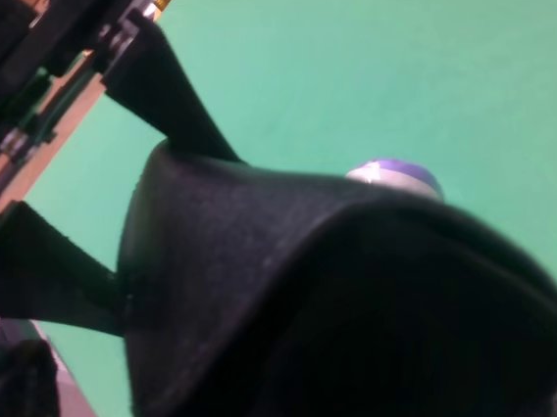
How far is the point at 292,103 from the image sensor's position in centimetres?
53.9

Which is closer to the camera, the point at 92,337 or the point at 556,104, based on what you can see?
the point at 556,104

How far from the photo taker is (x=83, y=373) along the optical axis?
50.8 centimetres

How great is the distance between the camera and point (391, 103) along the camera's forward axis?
47.1 centimetres

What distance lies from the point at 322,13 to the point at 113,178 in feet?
0.925

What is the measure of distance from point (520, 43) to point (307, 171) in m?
0.182

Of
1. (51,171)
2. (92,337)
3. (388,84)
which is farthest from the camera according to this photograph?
(51,171)

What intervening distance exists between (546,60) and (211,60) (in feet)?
1.195

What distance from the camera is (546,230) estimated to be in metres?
0.350

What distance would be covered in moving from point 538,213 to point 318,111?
0.216 metres

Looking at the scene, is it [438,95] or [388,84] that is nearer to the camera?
[438,95]

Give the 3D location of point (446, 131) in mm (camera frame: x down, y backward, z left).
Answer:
(-55, -426, -120)

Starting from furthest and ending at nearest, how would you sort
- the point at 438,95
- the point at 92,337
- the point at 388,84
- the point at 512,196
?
the point at 92,337 → the point at 388,84 → the point at 438,95 → the point at 512,196

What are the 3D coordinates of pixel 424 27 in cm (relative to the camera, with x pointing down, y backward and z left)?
(-15.0, -49.5, -12.1)

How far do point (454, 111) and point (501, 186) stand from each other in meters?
0.078

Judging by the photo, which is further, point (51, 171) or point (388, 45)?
point (51, 171)

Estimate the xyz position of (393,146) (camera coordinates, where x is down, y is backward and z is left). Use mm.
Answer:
(-47, -447, -87)

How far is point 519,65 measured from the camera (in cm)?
42.1

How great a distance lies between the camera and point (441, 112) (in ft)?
1.437

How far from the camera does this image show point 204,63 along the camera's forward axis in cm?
66.4

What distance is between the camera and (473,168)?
0.398 m

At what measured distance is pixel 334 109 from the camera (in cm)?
50.4
